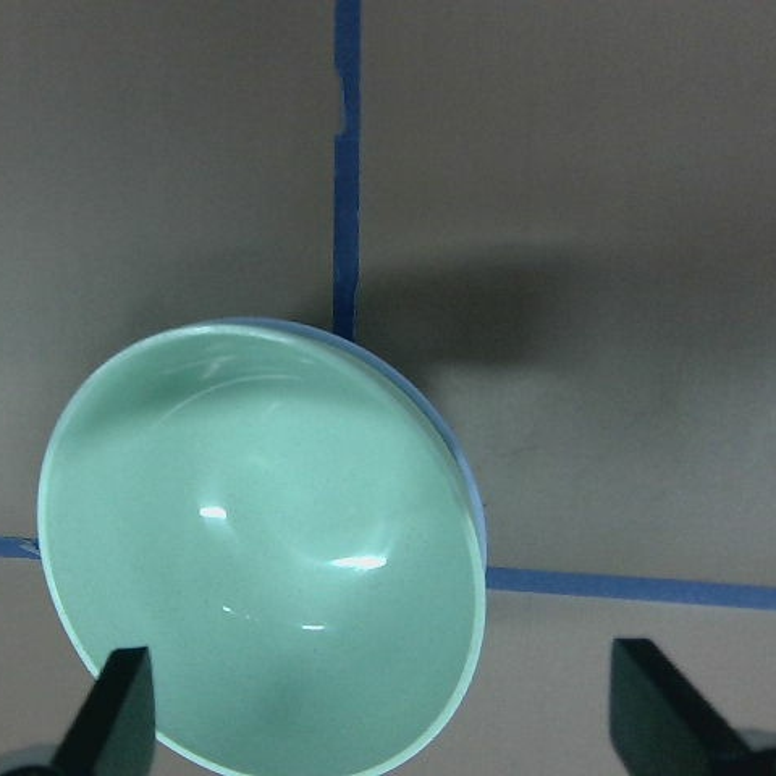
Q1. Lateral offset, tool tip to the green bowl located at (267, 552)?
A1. 33 millimetres left

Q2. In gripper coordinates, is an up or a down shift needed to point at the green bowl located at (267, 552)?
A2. down

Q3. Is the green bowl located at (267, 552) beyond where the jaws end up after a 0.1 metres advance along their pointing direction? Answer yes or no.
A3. yes

